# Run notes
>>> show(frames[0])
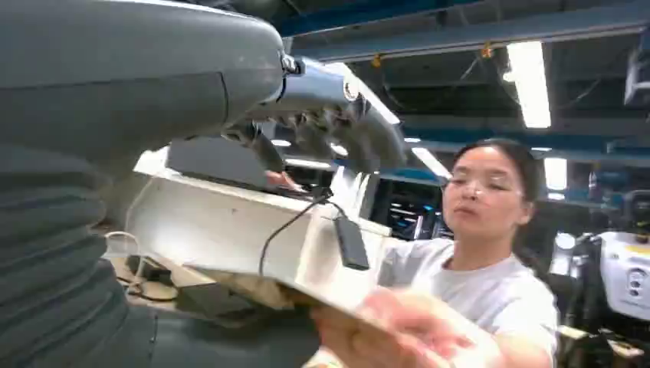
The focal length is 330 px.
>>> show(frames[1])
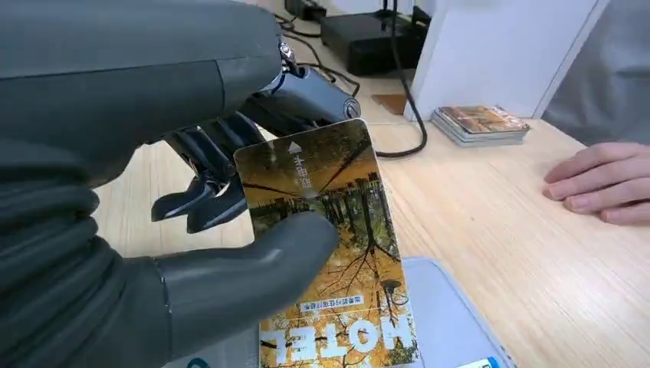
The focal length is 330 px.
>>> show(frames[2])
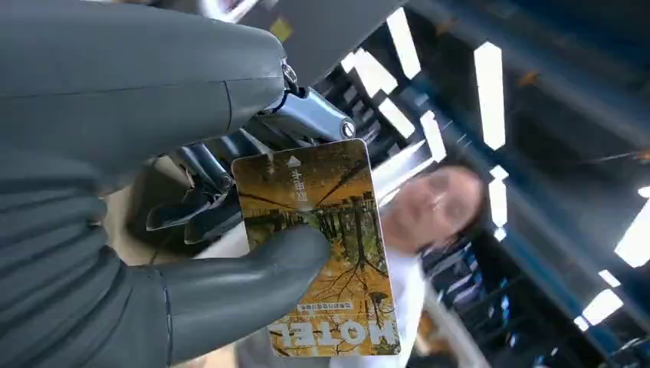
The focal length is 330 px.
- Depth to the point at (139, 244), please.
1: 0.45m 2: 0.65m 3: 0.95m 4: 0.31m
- 1
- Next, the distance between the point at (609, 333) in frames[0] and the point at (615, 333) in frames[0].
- 0.02m
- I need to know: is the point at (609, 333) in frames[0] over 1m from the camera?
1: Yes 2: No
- 1
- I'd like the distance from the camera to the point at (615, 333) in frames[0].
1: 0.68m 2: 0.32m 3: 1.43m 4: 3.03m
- 3
